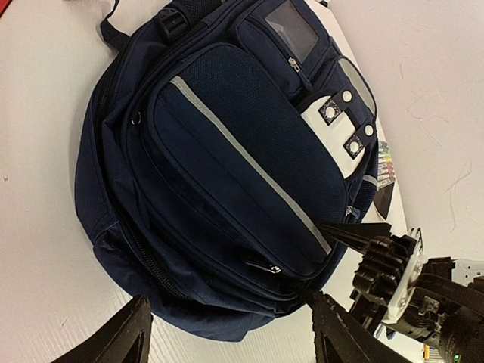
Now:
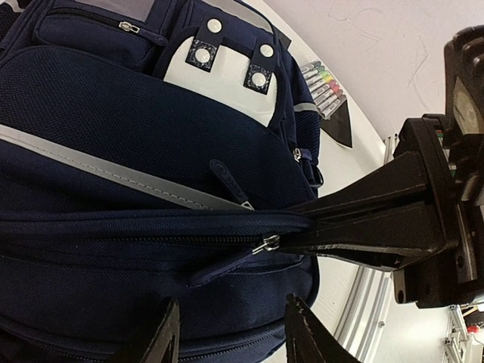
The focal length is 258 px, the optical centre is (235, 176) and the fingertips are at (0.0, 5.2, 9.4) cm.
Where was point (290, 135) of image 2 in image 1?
[352, 194]
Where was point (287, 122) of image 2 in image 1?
[355, 184]
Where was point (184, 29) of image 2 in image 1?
[327, 87]
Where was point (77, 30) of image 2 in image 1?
[264, 47]
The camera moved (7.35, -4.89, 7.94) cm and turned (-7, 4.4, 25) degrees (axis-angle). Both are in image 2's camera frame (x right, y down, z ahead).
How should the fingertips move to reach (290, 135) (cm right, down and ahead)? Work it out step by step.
Same point in image 1: (352, 194)
Lens distortion: too large to triangulate
Estimated depth ≈ 26.8 cm
Right of the camera ≈ 5.8 cm
Down from the camera ≈ -4.4 cm
Offset = (right, down, depth) − fingertips = (5.8, -4.4, 26.8) − (0.0, 5.2, 9.4) = (5.8, -9.6, 17.4) cm
Between the fingers? no
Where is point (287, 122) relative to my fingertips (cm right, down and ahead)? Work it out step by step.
Same point in image 1: (355, 184)
Lens distortion: too large to triangulate
Estimated depth ≈ 26.9 cm
Right of the camera ≈ 5.6 cm
Down from the camera ≈ -5.9 cm
Offset = (right, down, depth) − fingertips = (5.6, -5.9, 26.9) − (0.0, 5.2, 9.4) = (5.6, -11.1, 17.5) cm
Between the fingers? no
